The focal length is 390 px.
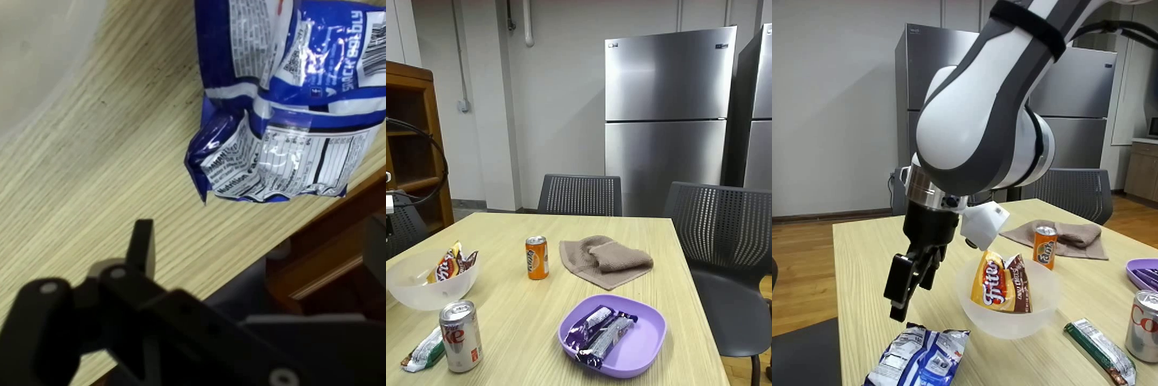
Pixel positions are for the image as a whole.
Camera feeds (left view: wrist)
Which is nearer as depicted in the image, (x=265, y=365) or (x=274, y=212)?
(x=265, y=365)

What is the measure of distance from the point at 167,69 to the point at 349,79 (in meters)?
0.099

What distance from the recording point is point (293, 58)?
0.615 ft

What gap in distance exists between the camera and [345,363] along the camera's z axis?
0.266 feet

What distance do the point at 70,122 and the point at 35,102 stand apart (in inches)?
3.66

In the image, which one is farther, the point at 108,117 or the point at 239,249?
the point at 239,249

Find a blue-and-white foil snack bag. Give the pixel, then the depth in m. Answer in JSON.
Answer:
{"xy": [312, 99], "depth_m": 0.200}

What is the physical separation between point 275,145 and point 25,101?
4.85 inches

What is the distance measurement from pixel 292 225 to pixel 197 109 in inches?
4.79

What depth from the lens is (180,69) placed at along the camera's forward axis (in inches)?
8.98

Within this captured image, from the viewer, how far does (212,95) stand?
18.4 cm

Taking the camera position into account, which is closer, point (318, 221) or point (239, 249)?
point (239, 249)

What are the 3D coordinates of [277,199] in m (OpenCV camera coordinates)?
(0.051, 0.004, 0.238)

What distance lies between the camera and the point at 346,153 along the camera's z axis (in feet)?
0.701

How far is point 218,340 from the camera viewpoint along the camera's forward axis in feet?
0.260

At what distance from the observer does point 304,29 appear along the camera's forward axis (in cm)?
19.3

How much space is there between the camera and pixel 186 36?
219 mm

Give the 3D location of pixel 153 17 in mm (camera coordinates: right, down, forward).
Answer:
(-21, -95, 211)
